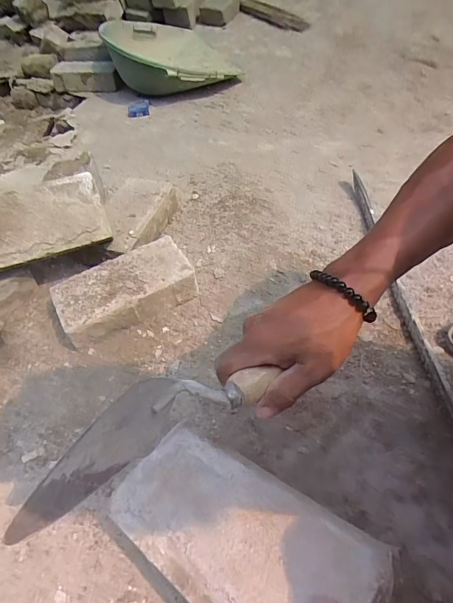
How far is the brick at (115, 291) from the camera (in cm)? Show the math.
Endpoints: (58, 319), (189, 262)
Physical size: about 23.1 cm
Size in the image = sqrt((189 - 58)^2 + (319 - 262)^2) = 143 px
Focal length: about 390 px
Depth = focal length * physical size / size in the image = 390 * 23.1 / 143 = 63.0 cm
